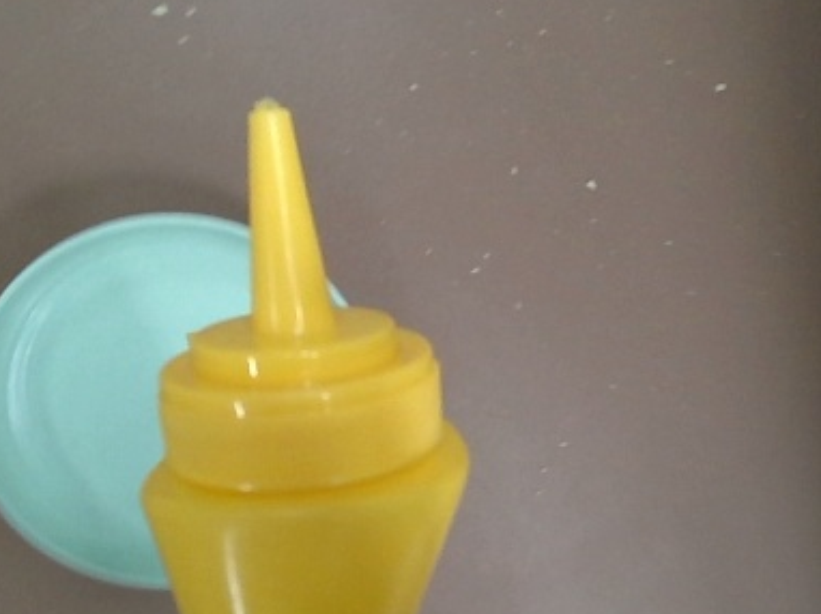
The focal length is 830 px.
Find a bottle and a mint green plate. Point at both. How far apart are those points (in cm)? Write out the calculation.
Bottle: pixel (304, 535), depth ≈ 10.9 cm
Mint green plate: pixel (67, 426), depth ≈ 42.8 cm
Difference across the image ≈ 16.1 cm
Depth difference = 42.8 - 10.9 = 31.9 cm
Distance = √(difference across the image² + depth difference²) = √(16.1² + 31.9²) = 35.7 cm
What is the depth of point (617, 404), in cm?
51.8
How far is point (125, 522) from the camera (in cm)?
45.3
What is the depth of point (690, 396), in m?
0.530
